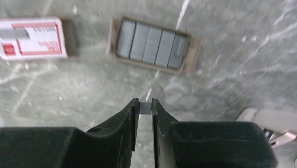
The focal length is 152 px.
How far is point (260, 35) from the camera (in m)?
0.155
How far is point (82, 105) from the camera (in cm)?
17.7
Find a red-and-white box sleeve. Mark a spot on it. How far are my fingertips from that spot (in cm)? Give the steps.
Where the fingertips would meet: pixel (145, 102), depth: about 14.9 cm
Red-and-white box sleeve: pixel (33, 38), depth: about 14.1 cm
Ahead = object depth - fingertip depth = 14.1 - 14.9 = -0.8 cm
Right of the fingertips: about -10.6 cm
Down from the fingertips: about -6.1 cm
Straight-line distance = sqrt(ahead^2 + right^2 + down^2) = sqrt((-0.8)^2 + (-10.6)^2 + (-6.1)^2) = 12.3 cm
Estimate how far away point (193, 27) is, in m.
0.153
